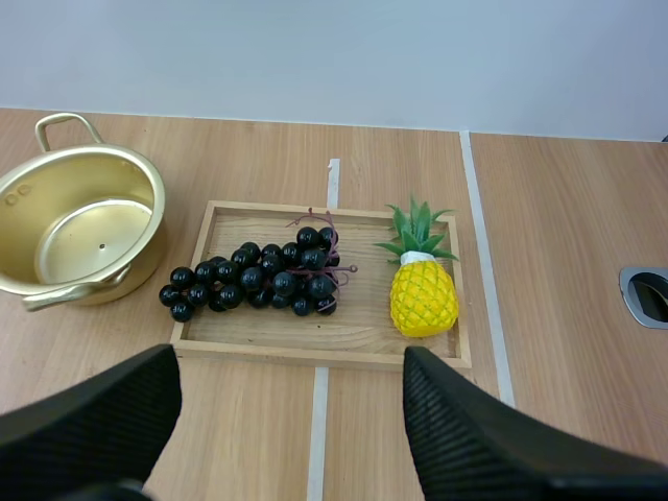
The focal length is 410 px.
Looking through the camera, the point at (606, 354) is about 38.0 cm away.
The camera sees the point at (603, 377) at a depth of 36.9 cm.
Looking through the camera, the point at (304, 358) is about 35.3 cm away.
In the real scene, the point at (304, 358) and the point at (41, 331) are separated by 25.1 cm, point to point.
The point at (41, 331) is at a depth of 37.8 cm.
The depth of the point at (389, 332) is 37.7 cm.
